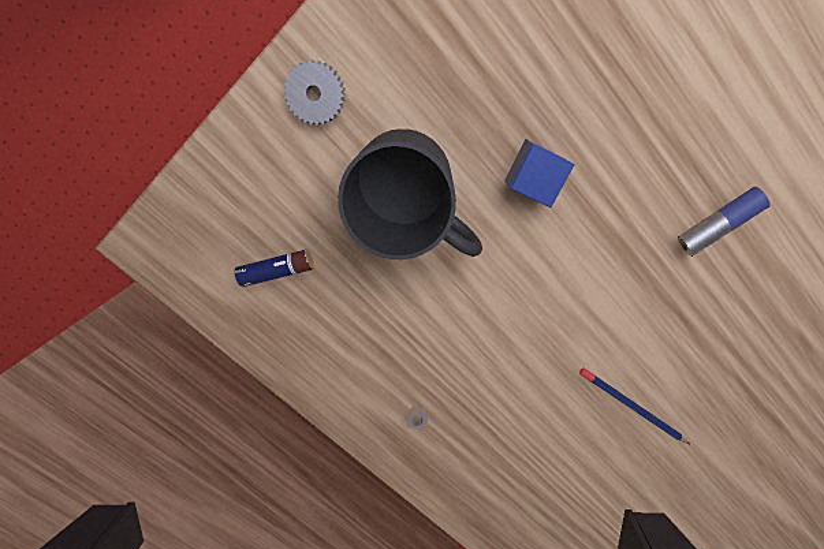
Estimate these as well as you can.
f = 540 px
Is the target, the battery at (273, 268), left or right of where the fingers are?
left
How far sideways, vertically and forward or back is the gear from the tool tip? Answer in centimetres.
8.7 cm to the left, 8.7 cm up, 35.1 cm forward
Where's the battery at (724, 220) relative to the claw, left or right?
right
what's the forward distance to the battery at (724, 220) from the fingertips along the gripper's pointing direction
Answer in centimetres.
35.2 cm
